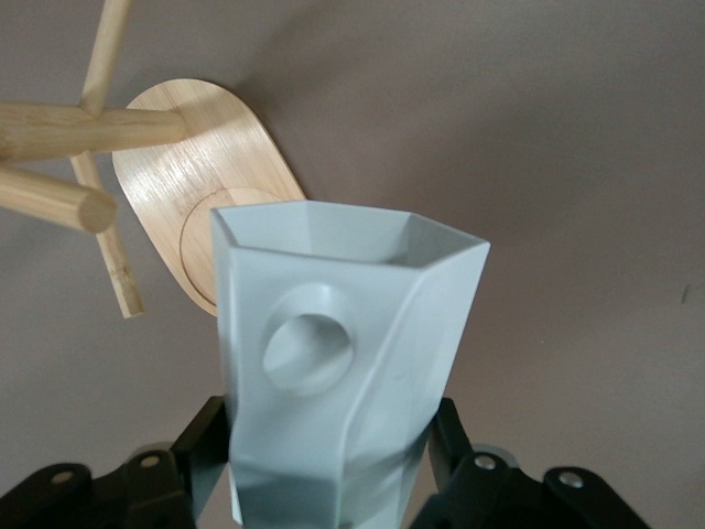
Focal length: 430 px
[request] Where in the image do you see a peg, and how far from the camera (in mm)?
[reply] 50,198, 88 mm
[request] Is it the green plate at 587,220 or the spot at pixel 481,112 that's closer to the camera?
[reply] I can't see the green plate here.
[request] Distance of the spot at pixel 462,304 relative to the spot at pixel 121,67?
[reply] Best guess: 349 mm.
